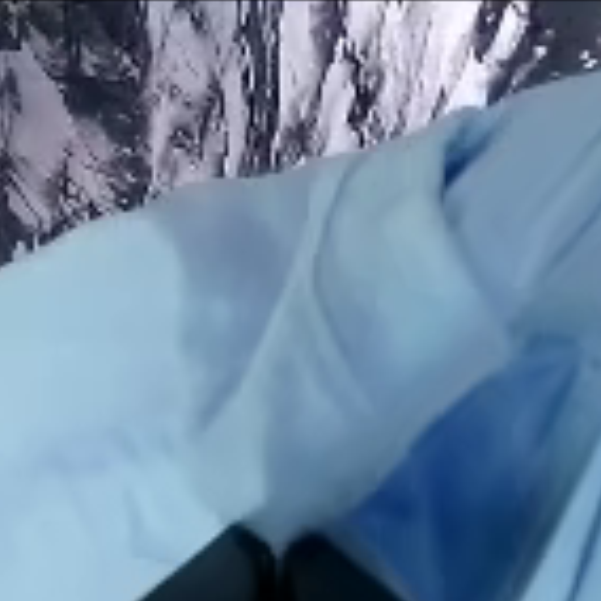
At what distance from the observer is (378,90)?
0.928 ft

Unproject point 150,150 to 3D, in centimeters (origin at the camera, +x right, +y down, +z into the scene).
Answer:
(-5.2, -5.2, 34.4)

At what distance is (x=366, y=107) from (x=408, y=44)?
21mm

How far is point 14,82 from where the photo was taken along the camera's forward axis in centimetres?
37.7

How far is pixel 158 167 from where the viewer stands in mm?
343

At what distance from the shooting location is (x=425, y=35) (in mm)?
271

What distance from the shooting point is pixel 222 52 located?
0.316 m

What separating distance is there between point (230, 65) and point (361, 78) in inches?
1.97

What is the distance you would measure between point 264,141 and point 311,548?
0.624 feet

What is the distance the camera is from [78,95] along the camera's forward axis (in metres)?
0.359

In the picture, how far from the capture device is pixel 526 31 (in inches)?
10.03

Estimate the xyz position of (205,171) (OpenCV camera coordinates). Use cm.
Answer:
(-3.2, -4.3, 32.9)

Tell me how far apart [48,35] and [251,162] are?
0.102 metres

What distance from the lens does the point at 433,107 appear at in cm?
27.4

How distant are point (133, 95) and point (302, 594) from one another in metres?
0.250

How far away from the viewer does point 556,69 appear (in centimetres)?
25.2

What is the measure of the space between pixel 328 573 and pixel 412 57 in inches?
6.98

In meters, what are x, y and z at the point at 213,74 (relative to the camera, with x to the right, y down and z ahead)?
(-0.028, -0.072, 0.320)
